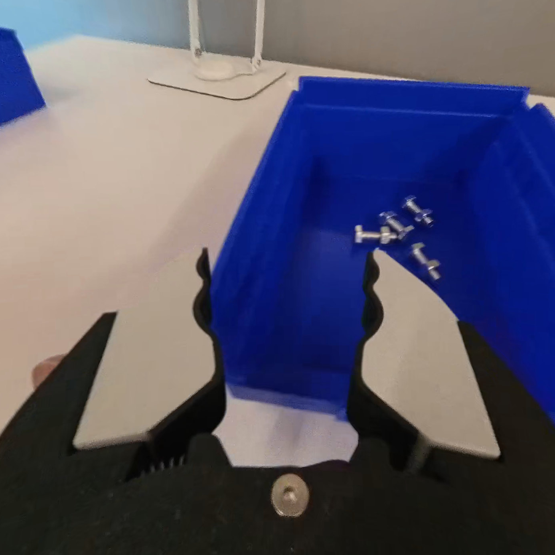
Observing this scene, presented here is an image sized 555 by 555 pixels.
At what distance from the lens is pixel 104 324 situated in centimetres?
8.6

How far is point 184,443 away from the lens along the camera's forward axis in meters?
0.070

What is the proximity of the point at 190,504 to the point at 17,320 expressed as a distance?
29.3cm

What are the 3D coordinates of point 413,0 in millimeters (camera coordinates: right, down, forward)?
(214, -436, 488)

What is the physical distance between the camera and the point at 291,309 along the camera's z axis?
0.257m

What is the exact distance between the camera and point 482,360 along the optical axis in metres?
0.075

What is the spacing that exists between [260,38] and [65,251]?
1.605ft

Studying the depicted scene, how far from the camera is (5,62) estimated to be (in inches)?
18.08

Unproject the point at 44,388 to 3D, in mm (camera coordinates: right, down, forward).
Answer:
(-49, 23, 70)

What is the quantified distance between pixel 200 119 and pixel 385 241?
1.161 feet

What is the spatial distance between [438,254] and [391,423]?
25.8 cm

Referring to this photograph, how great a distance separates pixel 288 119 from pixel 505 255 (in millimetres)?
214

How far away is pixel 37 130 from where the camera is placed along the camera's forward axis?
0.477 m

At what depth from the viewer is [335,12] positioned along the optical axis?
0.545m

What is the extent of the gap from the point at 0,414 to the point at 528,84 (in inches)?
30.04

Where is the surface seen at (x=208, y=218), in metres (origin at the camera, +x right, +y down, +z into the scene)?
(-0.072, -0.063, 0.337)

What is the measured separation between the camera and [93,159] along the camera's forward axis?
1.379 feet

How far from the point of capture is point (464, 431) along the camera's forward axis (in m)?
0.060
